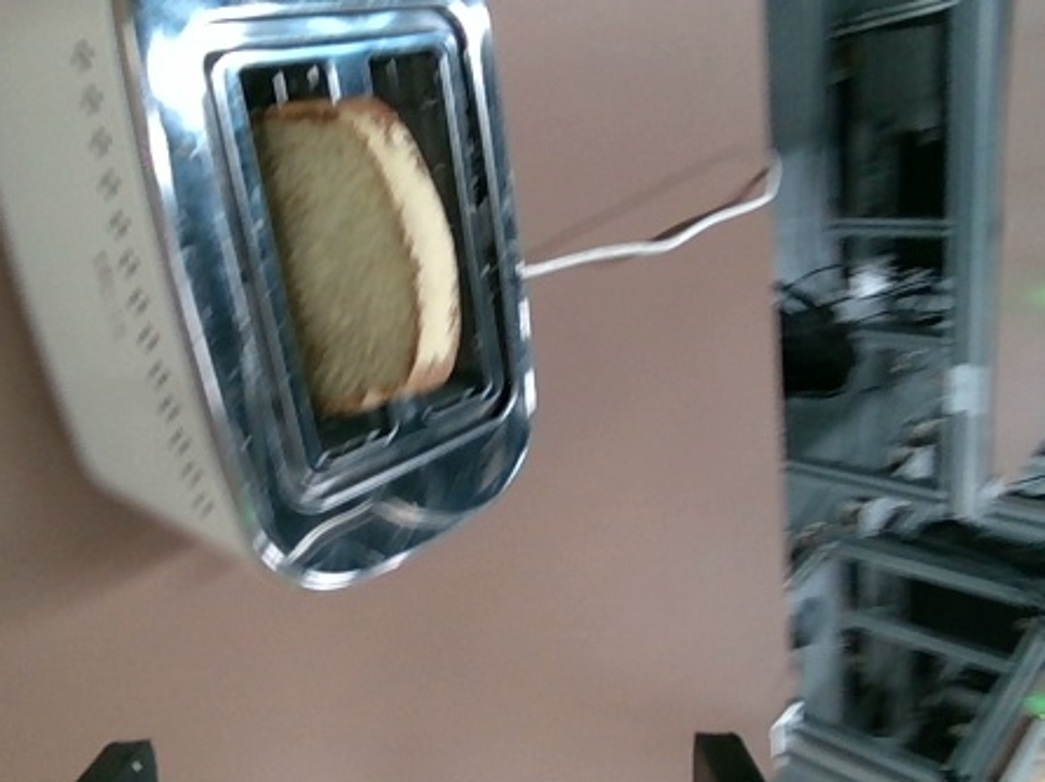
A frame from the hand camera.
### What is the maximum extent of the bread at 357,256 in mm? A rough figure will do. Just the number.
99

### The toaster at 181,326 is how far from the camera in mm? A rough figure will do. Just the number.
293

